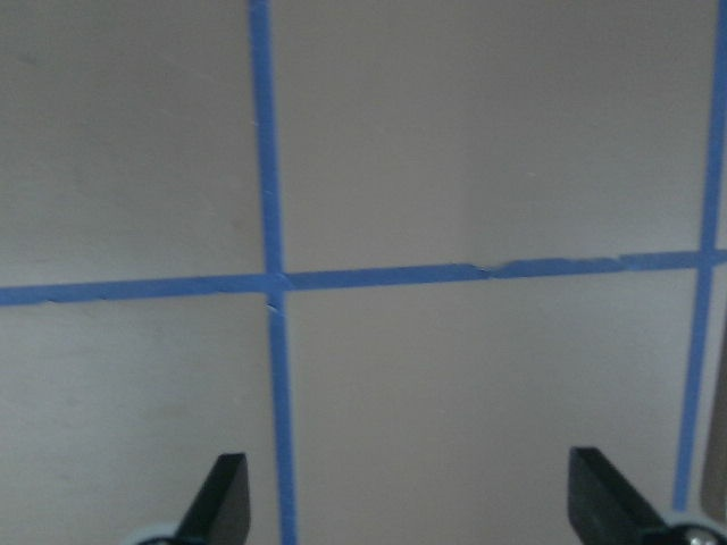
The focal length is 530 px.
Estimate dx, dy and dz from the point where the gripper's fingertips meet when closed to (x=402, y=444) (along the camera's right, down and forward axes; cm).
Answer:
(0.9, 4.1, 14.3)

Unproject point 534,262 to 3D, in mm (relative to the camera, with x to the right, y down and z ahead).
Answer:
(92, -5, 288)

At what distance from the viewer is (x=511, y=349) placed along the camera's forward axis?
29.7 cm

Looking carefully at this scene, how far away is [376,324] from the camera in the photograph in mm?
287

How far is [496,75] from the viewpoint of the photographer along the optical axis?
266 mm

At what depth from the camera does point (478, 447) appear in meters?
0.308

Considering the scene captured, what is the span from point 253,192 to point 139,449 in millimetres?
156

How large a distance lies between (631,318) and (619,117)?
0.365ft

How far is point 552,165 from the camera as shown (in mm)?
278

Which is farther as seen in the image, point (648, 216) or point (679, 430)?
point (679, 430)

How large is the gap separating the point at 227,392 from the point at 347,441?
7.2 cm

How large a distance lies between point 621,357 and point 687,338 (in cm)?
4.0

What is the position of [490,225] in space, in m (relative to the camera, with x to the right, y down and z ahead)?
(0.066, -0.025, 0.281)

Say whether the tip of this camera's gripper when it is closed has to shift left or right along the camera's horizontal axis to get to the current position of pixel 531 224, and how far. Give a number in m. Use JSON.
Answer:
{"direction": "right", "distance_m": 0.077}

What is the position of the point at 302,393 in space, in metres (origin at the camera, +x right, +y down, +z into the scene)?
(-0.035, 0.067, 0.292)

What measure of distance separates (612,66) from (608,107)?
2.0 cm

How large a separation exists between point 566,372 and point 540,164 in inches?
4.71

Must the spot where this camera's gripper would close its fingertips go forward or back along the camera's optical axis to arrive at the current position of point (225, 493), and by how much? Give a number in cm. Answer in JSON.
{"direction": "back", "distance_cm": 3.7}

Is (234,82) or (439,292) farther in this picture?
(439,292)

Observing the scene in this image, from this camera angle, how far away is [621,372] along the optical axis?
30.6cm

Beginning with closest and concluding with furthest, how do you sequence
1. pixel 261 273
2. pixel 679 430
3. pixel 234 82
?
pixel 234 82
pixel 261 273
pixel 679 430

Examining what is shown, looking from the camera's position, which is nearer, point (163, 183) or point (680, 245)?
point (163, 183)

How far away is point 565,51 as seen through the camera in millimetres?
266

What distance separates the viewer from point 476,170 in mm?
275

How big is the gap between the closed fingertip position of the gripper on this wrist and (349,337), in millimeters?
131

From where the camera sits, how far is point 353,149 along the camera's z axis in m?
0.267

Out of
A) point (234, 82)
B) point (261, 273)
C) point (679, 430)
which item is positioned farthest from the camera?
point (679, 430)
